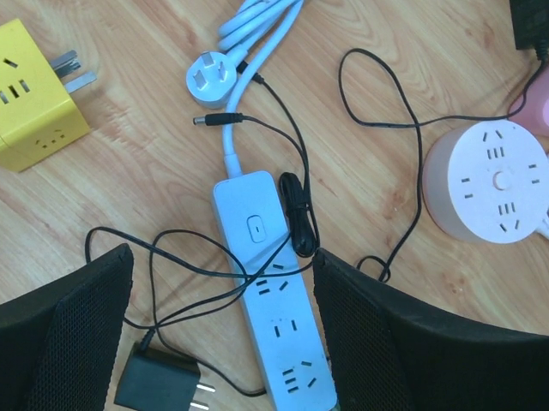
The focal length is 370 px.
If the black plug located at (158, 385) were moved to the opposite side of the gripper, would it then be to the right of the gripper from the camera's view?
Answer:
yes
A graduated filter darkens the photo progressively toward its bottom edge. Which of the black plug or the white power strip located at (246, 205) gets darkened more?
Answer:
the black plug
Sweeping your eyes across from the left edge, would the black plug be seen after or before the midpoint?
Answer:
before
